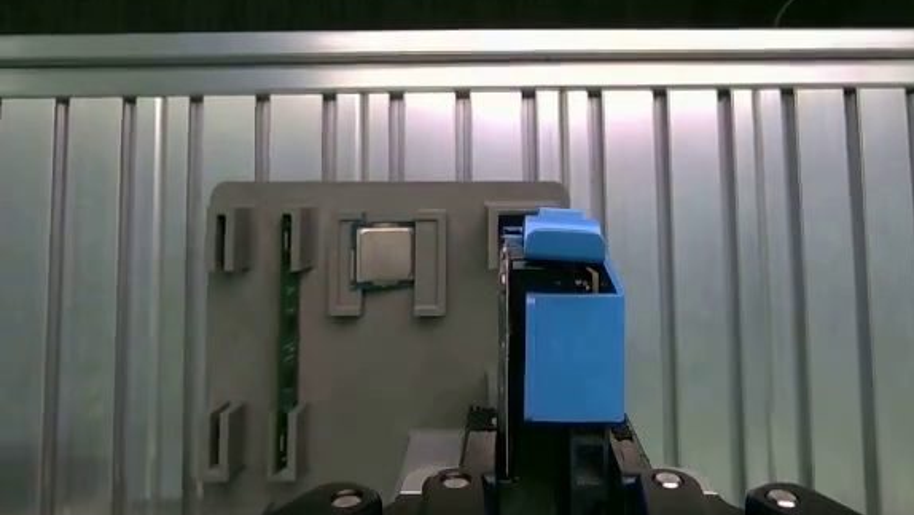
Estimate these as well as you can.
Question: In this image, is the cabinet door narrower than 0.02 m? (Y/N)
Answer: Not in view

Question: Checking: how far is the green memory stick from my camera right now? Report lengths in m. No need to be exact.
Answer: About 0.34 m

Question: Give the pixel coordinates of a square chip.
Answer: (384, 251)

